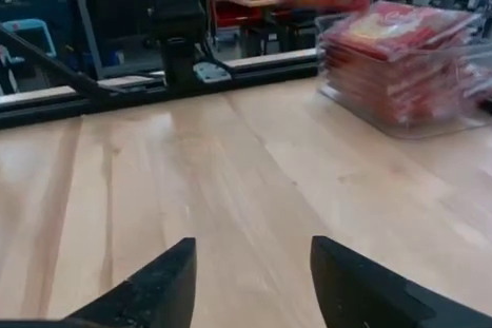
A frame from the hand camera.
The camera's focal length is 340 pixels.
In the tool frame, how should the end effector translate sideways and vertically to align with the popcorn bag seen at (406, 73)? Right by 197 millimeters; up by 46 millimeters
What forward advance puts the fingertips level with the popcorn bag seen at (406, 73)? 309 millimeters
